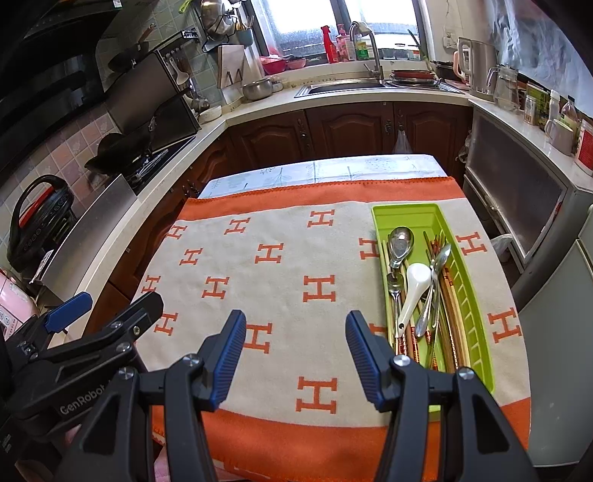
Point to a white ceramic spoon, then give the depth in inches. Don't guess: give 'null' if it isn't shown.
(416, 282), 10.5 in
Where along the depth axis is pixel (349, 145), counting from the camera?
around 36.8 in
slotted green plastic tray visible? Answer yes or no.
yes
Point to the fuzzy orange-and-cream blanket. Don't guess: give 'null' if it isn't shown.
(279, 267)
